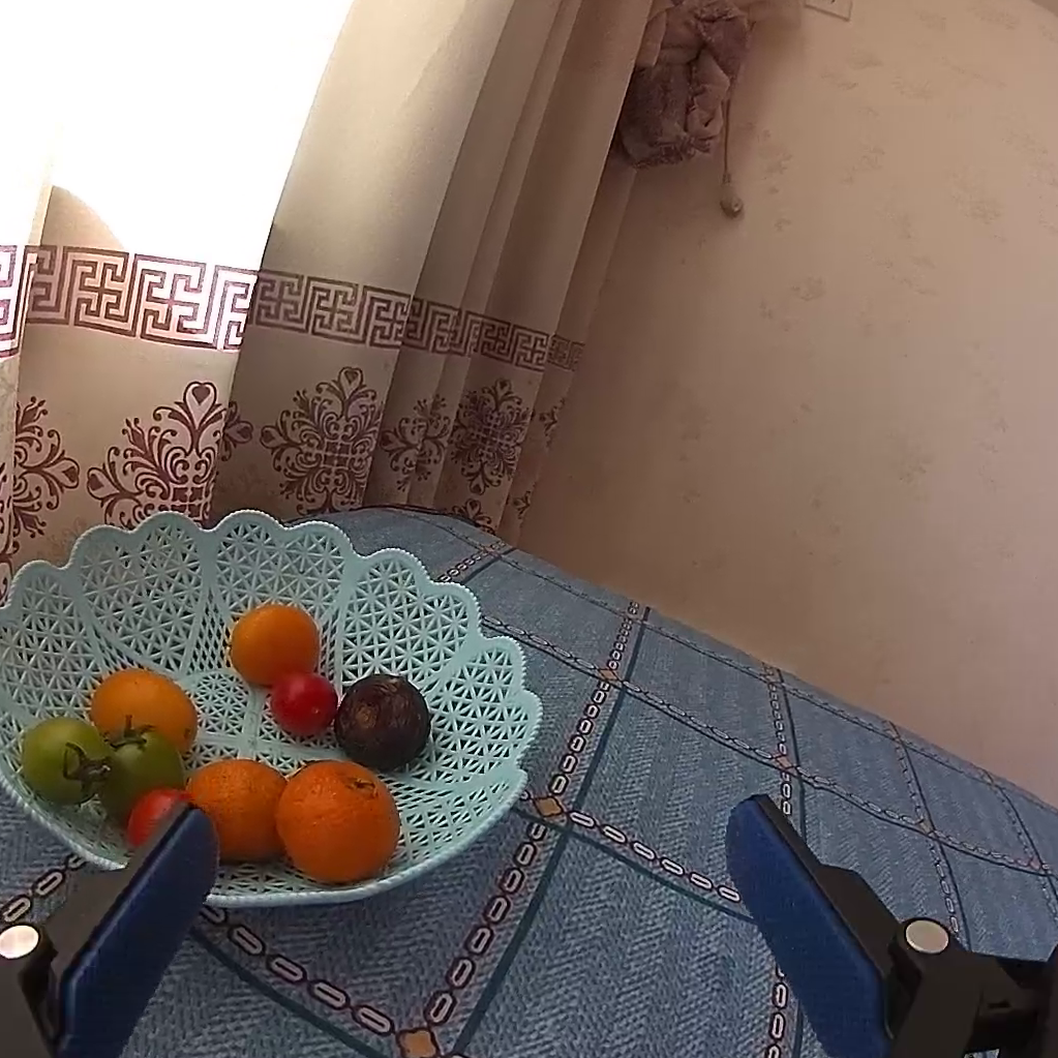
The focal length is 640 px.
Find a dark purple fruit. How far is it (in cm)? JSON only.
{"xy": [382, 726], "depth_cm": 24.9}
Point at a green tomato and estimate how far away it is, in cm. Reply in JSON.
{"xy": [65, 754], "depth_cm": 15.6}
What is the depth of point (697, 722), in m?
0.37
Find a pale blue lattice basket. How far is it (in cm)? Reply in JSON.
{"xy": [157, 596], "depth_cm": 27.8}
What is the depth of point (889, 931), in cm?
6.5
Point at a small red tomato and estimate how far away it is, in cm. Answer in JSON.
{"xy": [301, 698], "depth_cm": 25.3}
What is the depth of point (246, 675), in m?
0.27
